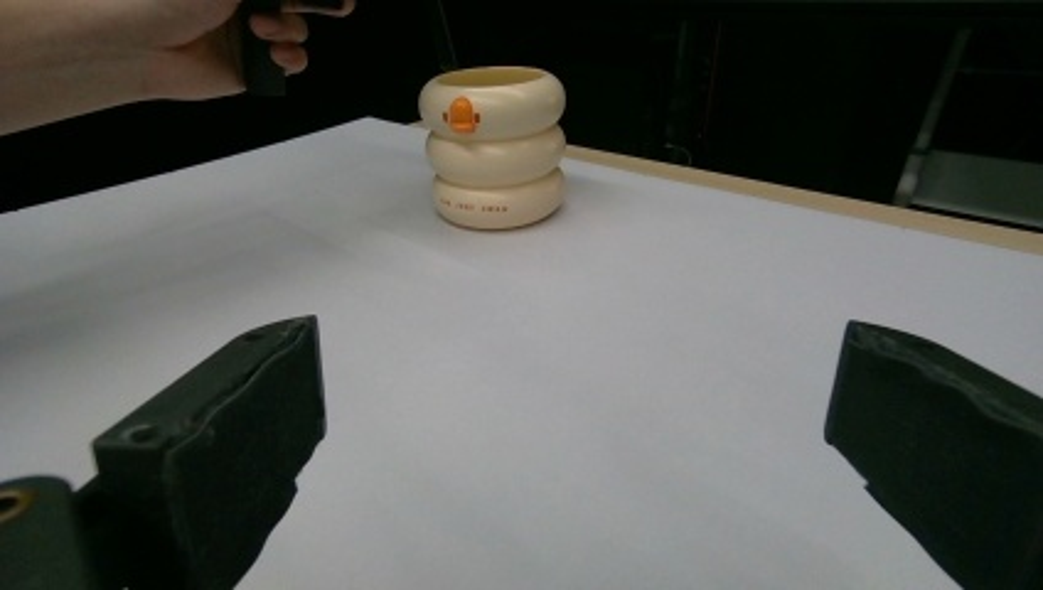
1. Please work out how wide the cup is. Tell me briefly.
Best guess: 9.7 cm.
2. So how far away from us is the cup in this picture? Tell me briefly.
Looks like 33.8 cm.
